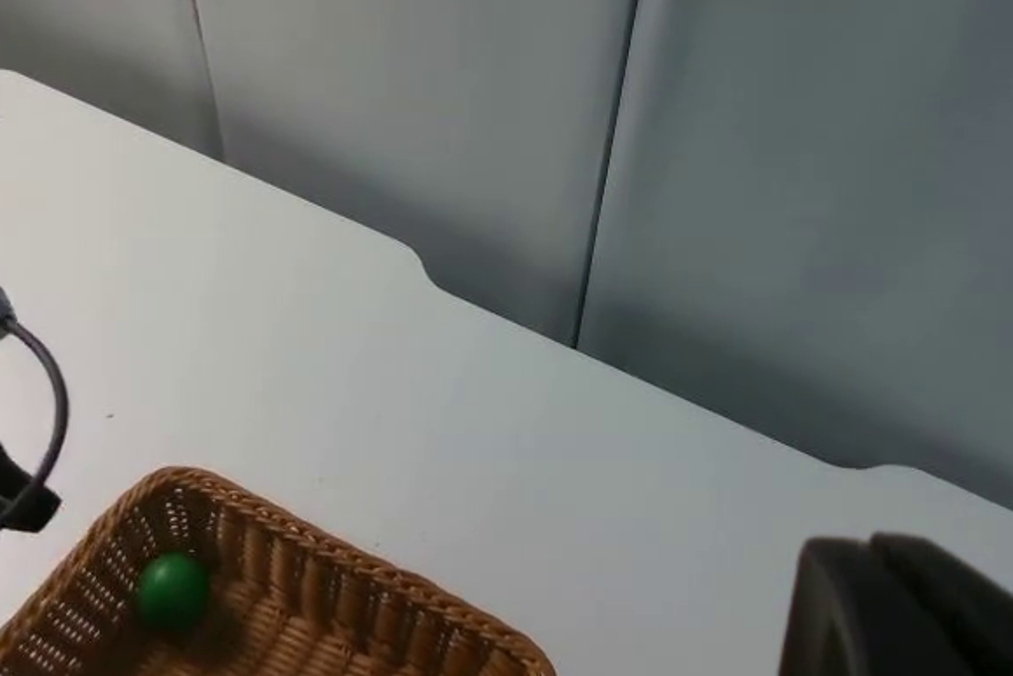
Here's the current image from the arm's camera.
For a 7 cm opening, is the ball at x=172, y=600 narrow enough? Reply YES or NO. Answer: YES
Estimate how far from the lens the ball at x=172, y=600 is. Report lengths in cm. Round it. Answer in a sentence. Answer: The z-distance from the camera to the ball at x=172, y=600 is 66 cm.
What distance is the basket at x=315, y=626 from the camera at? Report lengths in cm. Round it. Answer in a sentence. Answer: The basket at x=315, y=626 sits 68 cm from the camera.
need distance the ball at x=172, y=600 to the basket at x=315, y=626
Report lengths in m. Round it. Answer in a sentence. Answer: The 3D distance between the ball at x=172, y=600 and the basket at x=315, y=626 comes to 0.09 m.
